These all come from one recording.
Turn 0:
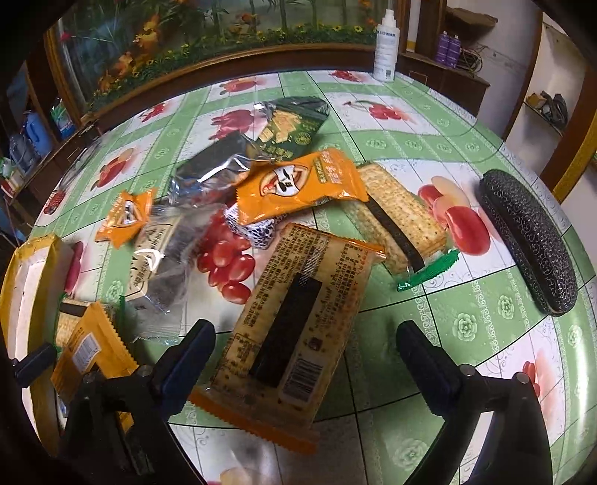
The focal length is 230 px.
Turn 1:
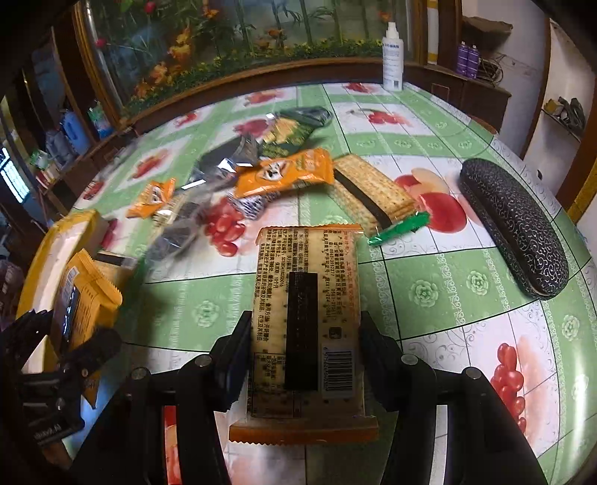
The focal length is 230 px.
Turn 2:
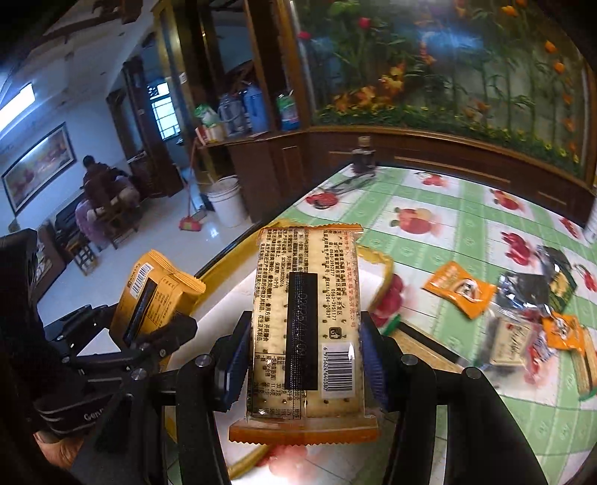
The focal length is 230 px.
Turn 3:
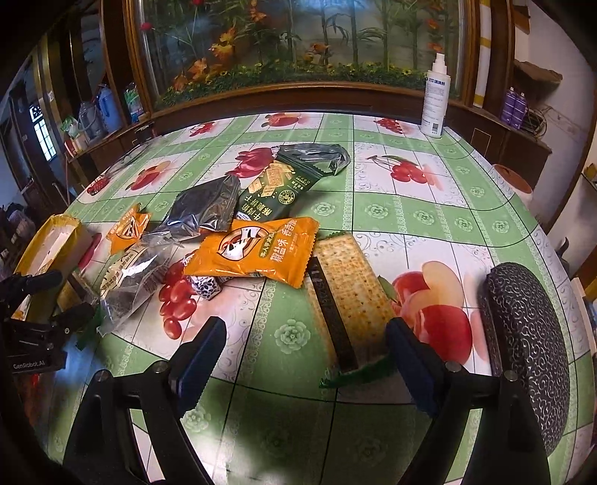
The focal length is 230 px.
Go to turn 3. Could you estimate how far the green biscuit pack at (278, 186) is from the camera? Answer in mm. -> approximately 194 millimetres
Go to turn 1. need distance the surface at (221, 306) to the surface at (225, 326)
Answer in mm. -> approximately 16 millimetres
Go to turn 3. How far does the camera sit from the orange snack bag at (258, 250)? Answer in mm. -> approximately 144 millimetres
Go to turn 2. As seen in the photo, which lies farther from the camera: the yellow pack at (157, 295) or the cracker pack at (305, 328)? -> the yellow pack
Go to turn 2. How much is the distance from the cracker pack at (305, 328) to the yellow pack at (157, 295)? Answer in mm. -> approximately 113 millimetres
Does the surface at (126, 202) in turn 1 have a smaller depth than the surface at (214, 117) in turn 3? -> yep
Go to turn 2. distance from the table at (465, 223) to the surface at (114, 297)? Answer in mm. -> approximately 2360 millimetres
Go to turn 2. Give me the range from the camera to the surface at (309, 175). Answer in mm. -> approximately 1487 millimetres
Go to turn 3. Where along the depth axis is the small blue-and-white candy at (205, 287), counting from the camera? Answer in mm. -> approximately 146 millimetres
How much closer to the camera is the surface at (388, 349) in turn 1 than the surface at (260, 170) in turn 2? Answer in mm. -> 1396 millimetres
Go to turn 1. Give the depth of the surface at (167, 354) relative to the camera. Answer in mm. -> approximately 134 millimetres
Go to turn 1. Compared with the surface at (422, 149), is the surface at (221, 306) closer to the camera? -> yep
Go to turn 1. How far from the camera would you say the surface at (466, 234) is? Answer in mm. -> approximately 159 millimetres
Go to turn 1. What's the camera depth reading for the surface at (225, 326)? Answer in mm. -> approximately 143 millimetres
